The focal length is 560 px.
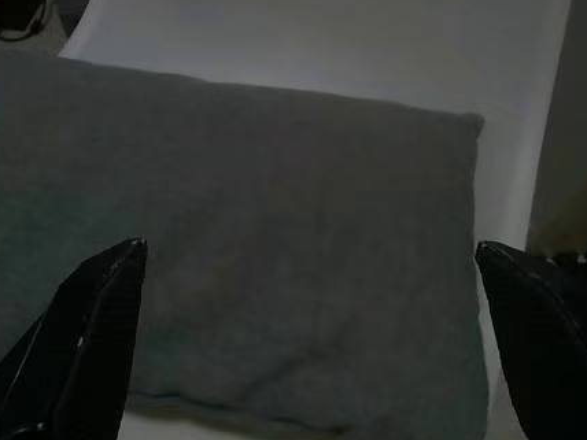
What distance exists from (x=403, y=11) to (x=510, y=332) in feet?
1.36

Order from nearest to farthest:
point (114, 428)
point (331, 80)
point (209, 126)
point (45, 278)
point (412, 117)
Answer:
point (114, 428)
point (45, 278)
point (209, 126)
point (412, 117)
point (331, 80)

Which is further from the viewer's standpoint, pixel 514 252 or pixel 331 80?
pixel 331 80

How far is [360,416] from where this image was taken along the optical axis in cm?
31.7

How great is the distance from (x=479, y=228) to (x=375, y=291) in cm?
17.0

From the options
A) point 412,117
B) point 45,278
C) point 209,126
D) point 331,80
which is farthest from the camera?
point 331,80

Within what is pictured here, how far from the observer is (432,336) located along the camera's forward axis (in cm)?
34.1

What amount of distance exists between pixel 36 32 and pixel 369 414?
1.10 metres

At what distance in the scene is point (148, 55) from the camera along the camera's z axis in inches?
20.63

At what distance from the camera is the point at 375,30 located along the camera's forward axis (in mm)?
481

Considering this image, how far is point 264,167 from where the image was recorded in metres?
0.35

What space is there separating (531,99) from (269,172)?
230 mm

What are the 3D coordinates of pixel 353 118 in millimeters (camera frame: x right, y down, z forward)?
(44, -74, 405)

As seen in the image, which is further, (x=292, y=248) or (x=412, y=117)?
(x=412, y=117)

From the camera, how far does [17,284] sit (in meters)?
0.32

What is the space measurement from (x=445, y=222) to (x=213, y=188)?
157 mm

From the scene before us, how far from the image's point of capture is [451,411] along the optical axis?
33.2 cm

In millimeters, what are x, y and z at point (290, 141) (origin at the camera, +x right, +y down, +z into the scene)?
(-2, -53, 374)

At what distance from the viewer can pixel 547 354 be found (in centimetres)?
8.8

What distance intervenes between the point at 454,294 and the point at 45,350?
1.033 ft

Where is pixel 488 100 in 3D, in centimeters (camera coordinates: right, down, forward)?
(16.0, -9.9, 45.9)

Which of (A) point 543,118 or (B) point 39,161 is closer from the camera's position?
(B) point 39,161

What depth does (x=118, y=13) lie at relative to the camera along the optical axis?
20.23 inches
